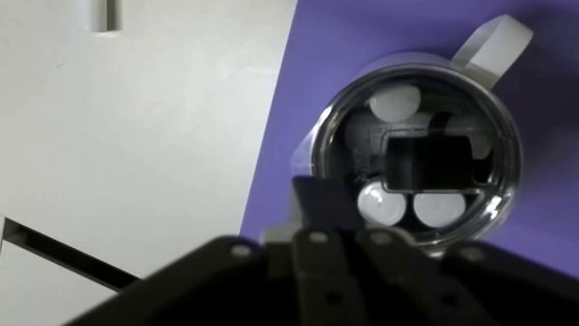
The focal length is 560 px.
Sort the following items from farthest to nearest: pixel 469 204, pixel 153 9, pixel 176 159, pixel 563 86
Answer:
pixel 176 159, pixel 153 9, pixel 563 86, pixel 469 204

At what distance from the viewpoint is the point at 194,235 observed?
15.13 inches

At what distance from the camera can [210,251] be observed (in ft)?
0.391

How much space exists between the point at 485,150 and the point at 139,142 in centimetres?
22.6

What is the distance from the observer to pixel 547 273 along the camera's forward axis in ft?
0.403

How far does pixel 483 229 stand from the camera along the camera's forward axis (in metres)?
0.245

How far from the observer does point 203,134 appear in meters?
0.364

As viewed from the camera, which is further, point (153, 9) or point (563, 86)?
point (153, 9)

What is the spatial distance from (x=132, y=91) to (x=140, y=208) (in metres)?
0.084

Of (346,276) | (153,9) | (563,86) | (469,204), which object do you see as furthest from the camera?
(153,9)

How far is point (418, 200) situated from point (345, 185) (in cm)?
3.2

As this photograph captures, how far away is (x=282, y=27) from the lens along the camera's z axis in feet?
1.107

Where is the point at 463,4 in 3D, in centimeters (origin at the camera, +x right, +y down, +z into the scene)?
(9.3, -8.6, 31.5)

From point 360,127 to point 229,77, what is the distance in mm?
128

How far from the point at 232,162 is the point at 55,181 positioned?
139 mm

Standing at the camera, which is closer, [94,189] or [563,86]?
[563,86]

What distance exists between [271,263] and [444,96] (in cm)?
14.3

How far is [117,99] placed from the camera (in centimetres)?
37.0

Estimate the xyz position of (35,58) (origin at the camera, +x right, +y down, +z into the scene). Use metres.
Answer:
(-0.180, -0.074, 0.375)

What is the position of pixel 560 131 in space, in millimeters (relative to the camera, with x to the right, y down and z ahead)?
(145, -18, 323)

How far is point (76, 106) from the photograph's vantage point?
14.85 inches

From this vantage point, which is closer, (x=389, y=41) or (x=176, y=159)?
(x=389, y=41)

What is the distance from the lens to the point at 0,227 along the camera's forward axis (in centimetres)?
41.7
